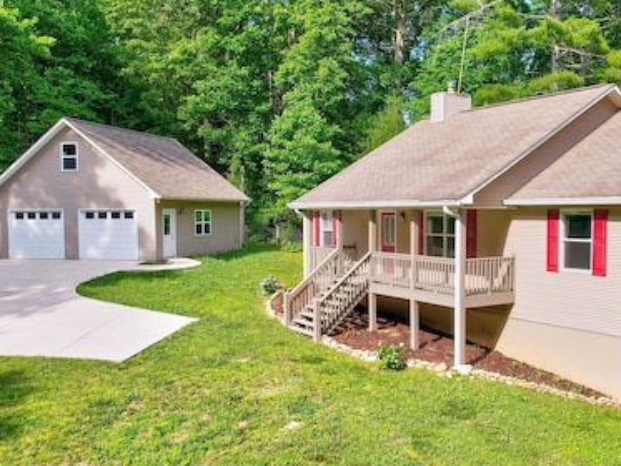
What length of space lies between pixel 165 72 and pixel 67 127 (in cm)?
1264

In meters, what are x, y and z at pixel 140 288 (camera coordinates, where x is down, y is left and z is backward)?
(1.72, 5.07, -18.57)

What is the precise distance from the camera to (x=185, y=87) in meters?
39.4

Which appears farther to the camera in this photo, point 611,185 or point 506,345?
point 506,345

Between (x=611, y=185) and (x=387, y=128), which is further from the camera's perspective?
(x=387, y=128)

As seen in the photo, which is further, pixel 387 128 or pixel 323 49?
pixel 323 49

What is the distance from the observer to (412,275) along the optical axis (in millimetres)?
12888

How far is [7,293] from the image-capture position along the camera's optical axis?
18.0 metres

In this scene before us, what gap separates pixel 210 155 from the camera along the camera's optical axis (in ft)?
131

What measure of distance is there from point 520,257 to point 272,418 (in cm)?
648

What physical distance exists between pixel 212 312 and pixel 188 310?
614 millimetres

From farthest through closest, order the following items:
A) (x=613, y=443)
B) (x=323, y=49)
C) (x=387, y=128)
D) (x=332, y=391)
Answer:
(x=323, y=49), (x=387, y=128), (x=332, y=391), (x=613, y=443)

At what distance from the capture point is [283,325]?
1491 centimetres

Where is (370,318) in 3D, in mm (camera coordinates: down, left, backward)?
(2182, -1548, -14515)

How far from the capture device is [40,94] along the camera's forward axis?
33.6m

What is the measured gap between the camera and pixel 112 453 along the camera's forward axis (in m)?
7.84

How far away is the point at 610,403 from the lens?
9.97 m

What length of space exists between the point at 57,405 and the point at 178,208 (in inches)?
676

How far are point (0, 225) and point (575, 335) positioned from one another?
24048 millimetres

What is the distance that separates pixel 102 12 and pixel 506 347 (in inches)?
1395

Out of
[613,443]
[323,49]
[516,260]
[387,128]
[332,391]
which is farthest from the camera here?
[323,49]

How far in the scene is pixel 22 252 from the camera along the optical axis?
26354 millimetres

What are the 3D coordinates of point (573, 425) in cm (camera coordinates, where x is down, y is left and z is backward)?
(311, -424, -872)
